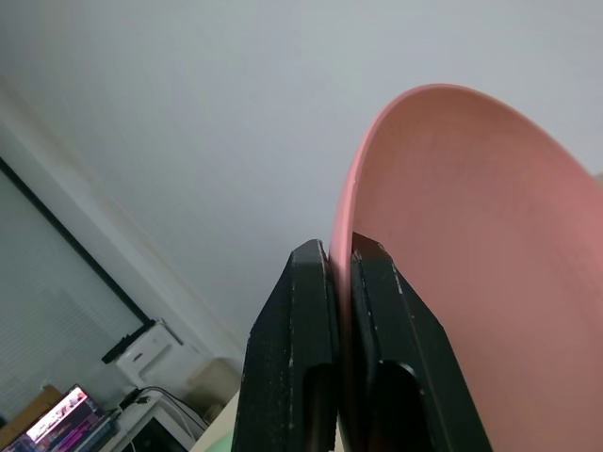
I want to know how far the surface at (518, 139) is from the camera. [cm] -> About 17.4 cm.
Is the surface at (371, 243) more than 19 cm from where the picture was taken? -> No
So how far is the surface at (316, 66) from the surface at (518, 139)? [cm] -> ~66.5 cm
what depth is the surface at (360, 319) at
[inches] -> It's roughly 2.6 in from the lens.
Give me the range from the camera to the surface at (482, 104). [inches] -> Somewhere near 6.1 in.
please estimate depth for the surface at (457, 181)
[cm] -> 15.9 cm or so.
